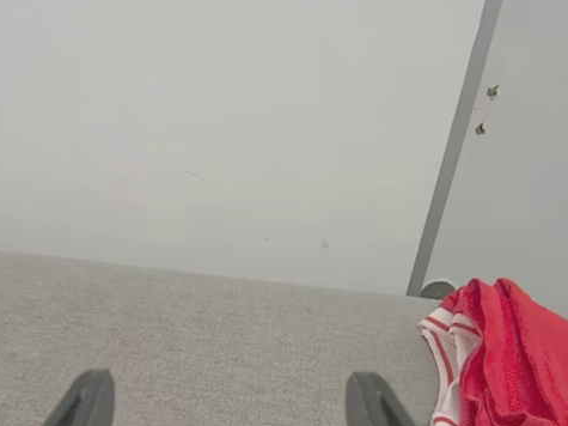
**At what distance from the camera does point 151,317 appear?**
Roughly 37.2 centimeters from the viewpoint.

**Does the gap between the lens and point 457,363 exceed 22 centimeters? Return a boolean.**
True

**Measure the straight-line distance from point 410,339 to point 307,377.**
~9.6 centimeters

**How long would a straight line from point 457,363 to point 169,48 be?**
My estimate is 40.3 centimeters.

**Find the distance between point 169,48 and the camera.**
I'd estimate 58.9 centimeters.

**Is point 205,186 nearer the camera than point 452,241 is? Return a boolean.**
True

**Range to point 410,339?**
It's roughly 39.6 centimeters from the lens.

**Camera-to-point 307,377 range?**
Approximately 33.2 centimeters.

